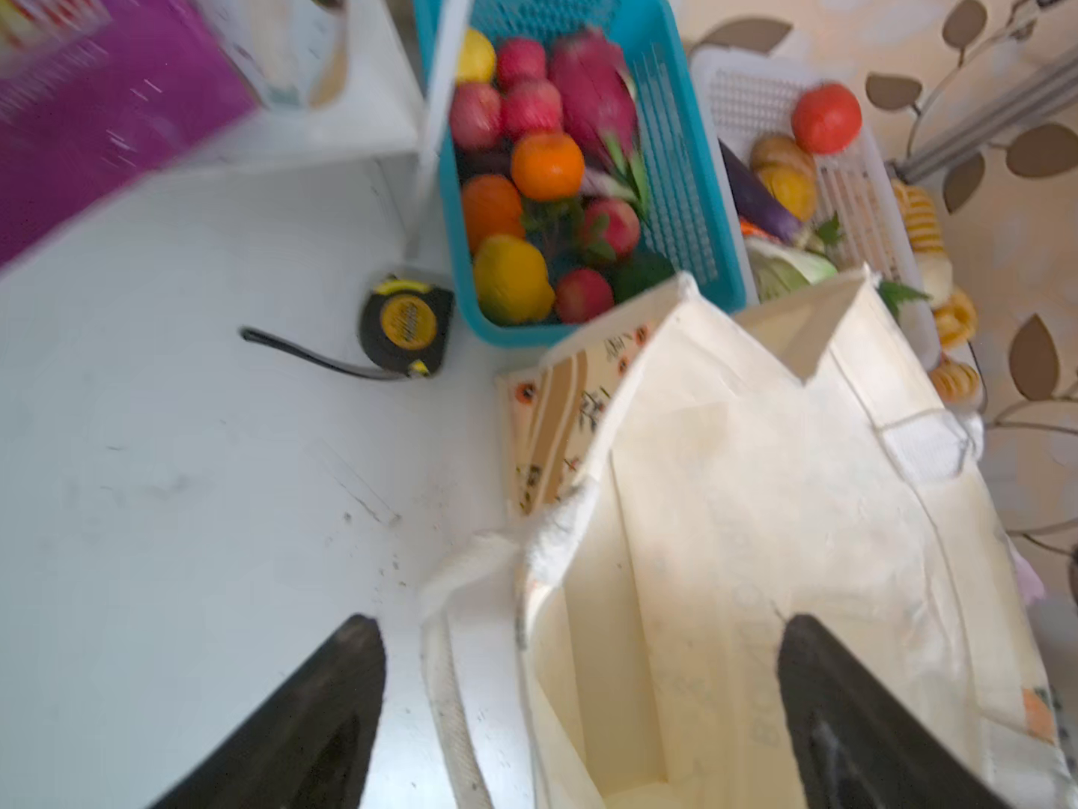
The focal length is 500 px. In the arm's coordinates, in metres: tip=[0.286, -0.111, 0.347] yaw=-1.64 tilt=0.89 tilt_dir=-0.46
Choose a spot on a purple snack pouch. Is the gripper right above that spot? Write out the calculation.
Purple snack pouch: at (22, 105)
Spot straight below the gripper: (390, 574)
Offset right in the picture ≈ -0.169 m
Offset up in the picture ≈ 0.164 m
Picture right, in the arm's axes = (cos(yaw), sin(yaw)) = (cos(-1.64), sin(-1.64)) = (-0.069, -0.998)
Picture up, in the arm's axes = (-sin(yaw), cos(yaw)) = (0.998, -0.069)
Move = offset right × picture right + offset up × picture up = -0.169 × (-0.069, -0.998) + 0.164 × (0.998, -0.069) = (0.175, 0.157) m
Target = tip + move = (0.286, -0.111) + (0.175, 0.157) = (0.461, 0.046) m
Distance to move = √(0.175² + 0.157²) = 0.235 m
Lined up (within 0.02 m)? 0.235 ≥ 0.02, so no
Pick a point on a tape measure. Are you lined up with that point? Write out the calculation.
Tape measure: at (408, 319)
Spot straight below the gripper: (390, 574)
Offset right in the picture ≈ -0.010 m (measured parallel to the ground, though from here the point appears right of the landing spot)
Offset up in the picture ≈ 0.179 m
Picture right, in the arm's axes = (cos(yaw), sin(yaw)) = (cos(-1.64), sin(-1.64)) = (-0.069, -0.998)
Picture up, in the arm's axes = (-sin(yaw), cos(yaw)) = (0.998, -0.069)
Move = offset right × picture right + offset up × picture up = -0.010 × (-0.069, -0.998) + 0.179 × (0.998, -0.069) = (0.179, -0.002) m
Target = tip + move = (0.286, -0.111) + (0.179, -0.002) = (0.465, -0.113) m
Distance to move = √(0.179² + (-0.002)²) = 0.179 m
Lined up (within 0.02 m)? 0.179 ≥ 0.02, so no
